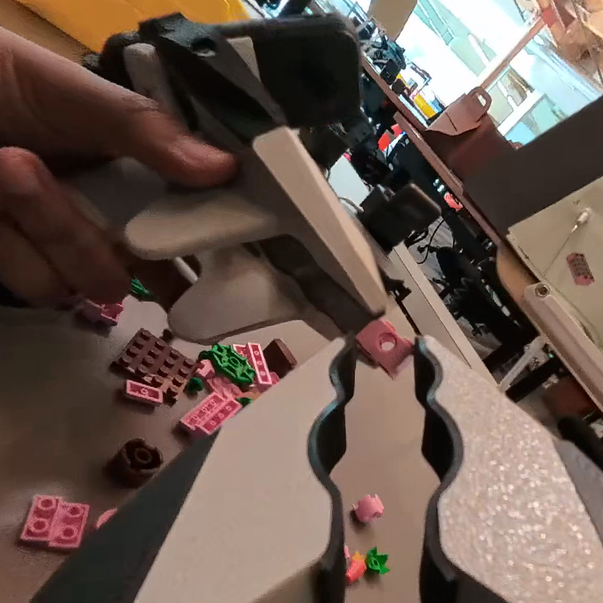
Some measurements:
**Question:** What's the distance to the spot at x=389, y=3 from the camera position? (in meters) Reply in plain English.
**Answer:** The depth of the spot at x=389, y=3 is 2.767 m.

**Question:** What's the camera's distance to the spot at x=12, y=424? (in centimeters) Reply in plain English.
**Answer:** In camera coordinates, the spot at x=12, y=424 has a depth of 19.1 cm.

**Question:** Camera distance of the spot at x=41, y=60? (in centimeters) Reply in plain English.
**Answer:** The spot at x=41, y=60 has a depth from the camera of 19.0 cm.

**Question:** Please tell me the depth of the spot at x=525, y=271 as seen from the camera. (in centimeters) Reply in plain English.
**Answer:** Seen from the camera, the spot at x=525, y=271 lies at a depth of 42.1 cm.

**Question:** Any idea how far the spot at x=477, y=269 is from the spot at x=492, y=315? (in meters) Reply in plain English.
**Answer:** The distance from the spot at x=477, y=269 to the spot at x=492, y=315 is 0.214 m.

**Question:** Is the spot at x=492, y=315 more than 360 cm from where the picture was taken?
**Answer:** No.

